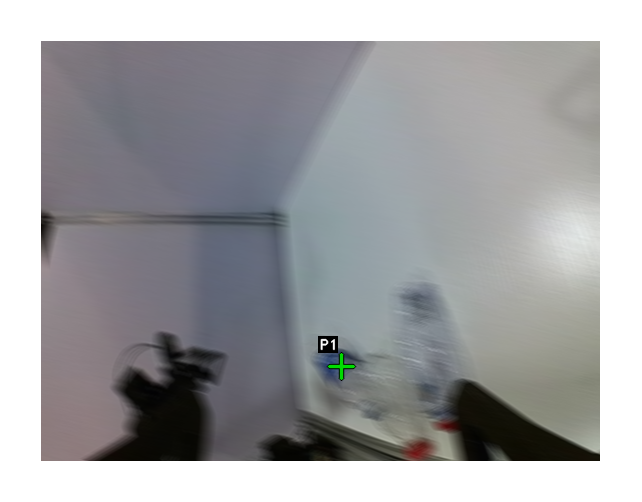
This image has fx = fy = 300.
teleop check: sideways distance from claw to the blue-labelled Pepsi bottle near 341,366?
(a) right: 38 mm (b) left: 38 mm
(a) right: 38 mm
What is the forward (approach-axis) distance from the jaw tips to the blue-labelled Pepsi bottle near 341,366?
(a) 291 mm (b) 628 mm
(a) 291 mm
